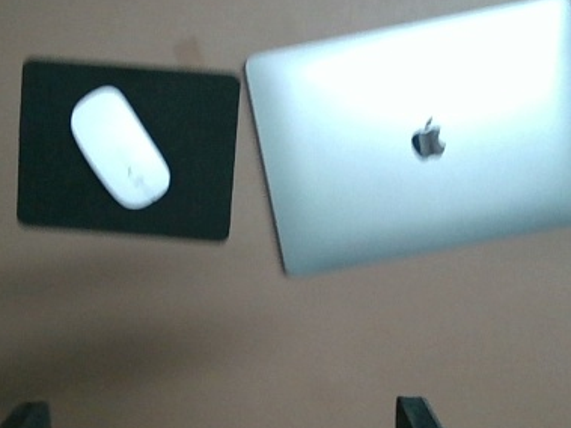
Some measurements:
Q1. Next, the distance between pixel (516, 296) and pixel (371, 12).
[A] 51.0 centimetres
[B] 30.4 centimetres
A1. B

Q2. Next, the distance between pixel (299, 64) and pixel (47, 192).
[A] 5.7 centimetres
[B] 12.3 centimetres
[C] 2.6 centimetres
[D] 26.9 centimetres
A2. D

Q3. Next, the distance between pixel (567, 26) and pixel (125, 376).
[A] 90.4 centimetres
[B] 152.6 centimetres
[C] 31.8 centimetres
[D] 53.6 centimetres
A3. D

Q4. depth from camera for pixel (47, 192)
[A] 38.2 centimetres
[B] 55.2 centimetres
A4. B

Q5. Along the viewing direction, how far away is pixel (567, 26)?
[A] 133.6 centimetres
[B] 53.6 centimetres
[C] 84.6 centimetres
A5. B

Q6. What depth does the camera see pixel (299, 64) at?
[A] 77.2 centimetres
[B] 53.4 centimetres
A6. B

